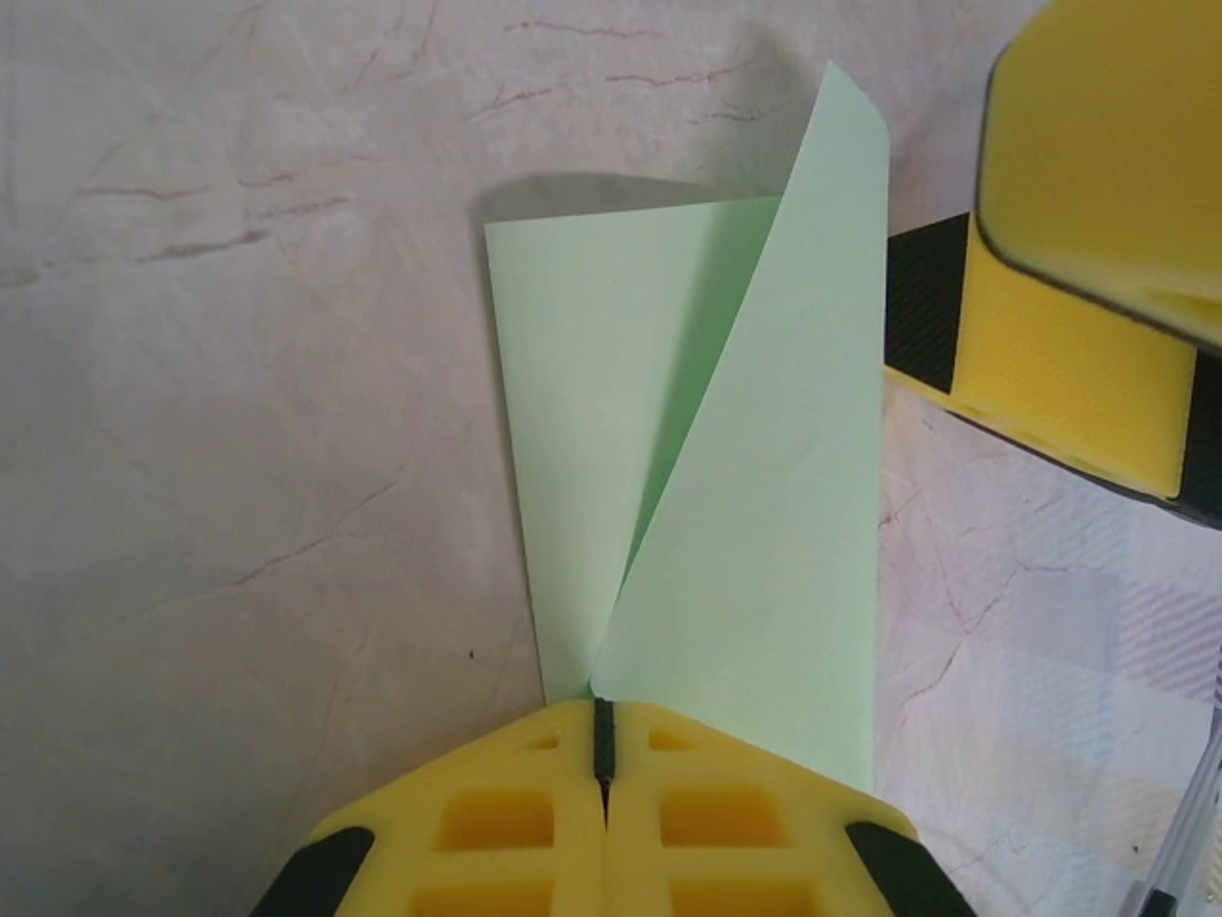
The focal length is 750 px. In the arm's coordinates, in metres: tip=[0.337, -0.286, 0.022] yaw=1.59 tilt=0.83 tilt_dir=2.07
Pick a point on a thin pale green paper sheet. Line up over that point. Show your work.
Thin pale green paper sheet: pixel (701, 553)
Spot straight below the gripper: (584, 734)
Error right in the image ~ 0.015 m
Error up in the image ~ 0.022 m
Image right, in the arm's axes = (cos(yaw), sin(yaw)) = (cos(1.59), sin(1.59)) = (-0.019, 1.000)
Image up, in the arm's axes = (-sin(yaw), cos(yaw)) = (-1.000, -0.019)
Move = error right * image right + error up * image up = 0.015 * (-0.019, 1.000) + 0.022 * (-1.000, -0.019) = (-0.022, 0.015) m
Target = tip + move = (0.337, -0.286) + (-0.022, 0.015) = (0.315, -0.271) m
Distance to move = sqrt((-0.022)**2 + 0.015**2) = 0.027 m
Already lined up (within 0.02 m)? 0.027 >= 0.02, so no
